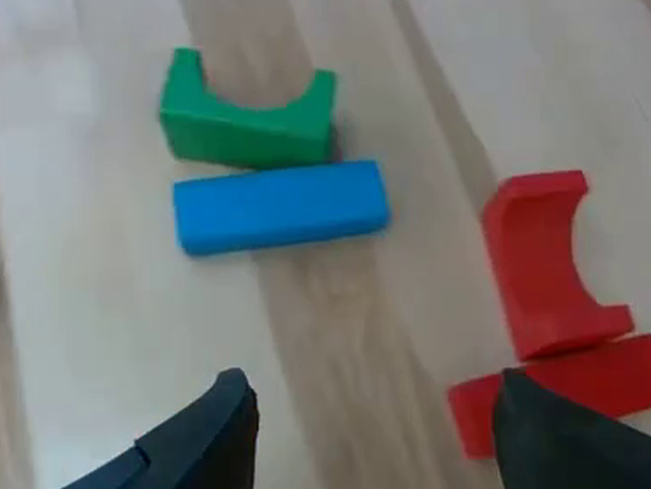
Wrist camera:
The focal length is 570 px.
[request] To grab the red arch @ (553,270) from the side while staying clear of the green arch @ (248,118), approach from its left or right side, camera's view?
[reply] right
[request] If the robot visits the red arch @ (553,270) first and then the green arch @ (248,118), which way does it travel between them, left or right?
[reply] left
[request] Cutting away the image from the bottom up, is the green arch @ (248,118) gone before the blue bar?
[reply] no
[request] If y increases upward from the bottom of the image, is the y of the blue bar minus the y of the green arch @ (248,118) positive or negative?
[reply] negative
